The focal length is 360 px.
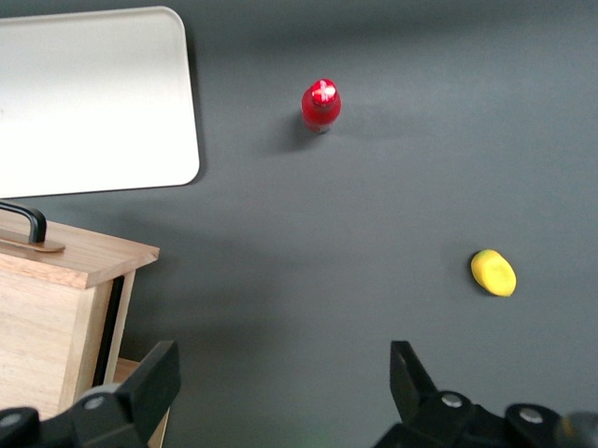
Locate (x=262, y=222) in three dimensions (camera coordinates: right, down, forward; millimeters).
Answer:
(-69, -3, 606)

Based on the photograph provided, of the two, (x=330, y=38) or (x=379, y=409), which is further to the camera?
(x=379, y=409)

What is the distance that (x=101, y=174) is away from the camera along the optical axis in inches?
23.21

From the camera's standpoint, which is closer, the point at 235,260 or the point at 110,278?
the point at 110,278

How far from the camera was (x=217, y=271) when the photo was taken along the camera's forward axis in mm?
615

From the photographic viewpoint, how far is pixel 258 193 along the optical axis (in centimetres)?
59.9

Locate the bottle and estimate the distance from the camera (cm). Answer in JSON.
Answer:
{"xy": [320, 105], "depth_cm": 41.6}

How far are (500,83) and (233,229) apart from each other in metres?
0.500

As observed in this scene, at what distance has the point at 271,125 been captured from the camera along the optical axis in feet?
1.923

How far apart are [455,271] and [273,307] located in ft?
1.053

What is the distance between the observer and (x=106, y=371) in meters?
0.400

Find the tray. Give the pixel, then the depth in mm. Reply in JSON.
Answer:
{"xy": [94, 103], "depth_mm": 576}

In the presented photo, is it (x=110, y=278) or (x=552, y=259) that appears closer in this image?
(x=110, y=278)

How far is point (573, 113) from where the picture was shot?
588 millimetres

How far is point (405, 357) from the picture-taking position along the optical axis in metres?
0.122

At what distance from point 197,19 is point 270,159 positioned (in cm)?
24.7

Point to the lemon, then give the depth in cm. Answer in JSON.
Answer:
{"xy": [493, 272], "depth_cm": 57.6}

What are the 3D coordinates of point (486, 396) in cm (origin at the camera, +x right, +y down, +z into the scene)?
(33.3, 31.3, 64.9)

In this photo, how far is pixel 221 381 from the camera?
2.104 ft

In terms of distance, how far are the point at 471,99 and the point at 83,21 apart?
631mm
